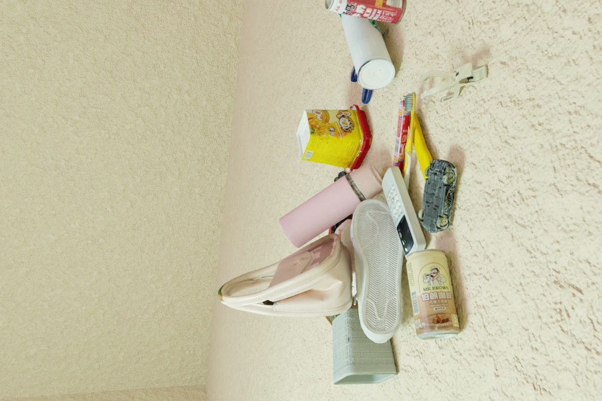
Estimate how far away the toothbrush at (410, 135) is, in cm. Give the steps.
Opposite edges: (409, 93), (407, 189)
Real size across the view ≈ 15.2 cm
Size in the image = √((409 − 407)² + (189 − 93)²) = 96 px
Focal length ≈ 510 px
Depth = focal length × real size ÷ size in the image = 510 × 15.2 ÷ 96 = 80.8 cm
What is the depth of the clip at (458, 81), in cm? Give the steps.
Opposite edges: (421, 92), (486, 78)
Real size across the view ≈ 9.1 cm
Size in the image = √((486 − 421)² + (92 − 78)²) = 66 px
Depth = focal length × real size ÷ size in the image = 510 × 9.1 ÷ 66 = 70.3 cm
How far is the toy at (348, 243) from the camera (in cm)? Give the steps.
Opposite edges: (346, 219), (353, 296)
Real size across the view ≈ 15.0 cm
Size in the image = √((353 − 346)² + (296 − 219)²) = 77 px
Depth = focal length × real size ÷ size in the image = 510 × 15.0 ÷ 77 = 99.4 cm
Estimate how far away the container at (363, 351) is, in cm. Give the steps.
Opposite edges: (354, 307), (354, 384)
Real size across the view ≈ 13.3 cm
Size in the image = 384 − 307 = 77 px
Depth = focal length × real size ÷ size in the image = 510 × 13.3 ÷ 77 = 88.1 cm
